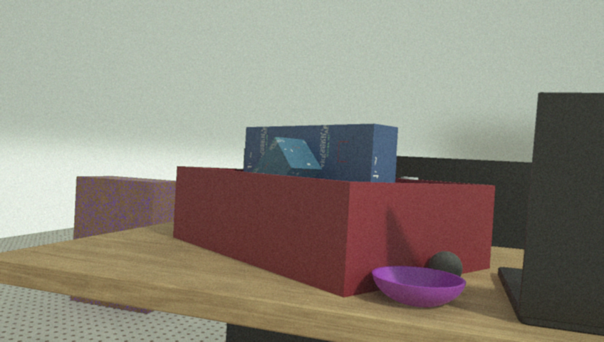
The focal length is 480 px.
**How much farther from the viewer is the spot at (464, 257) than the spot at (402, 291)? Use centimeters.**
18.4 centimeters.

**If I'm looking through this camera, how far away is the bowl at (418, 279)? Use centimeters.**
53.5 centimeters.

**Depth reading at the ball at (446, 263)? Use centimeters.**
56.1 centimeters.

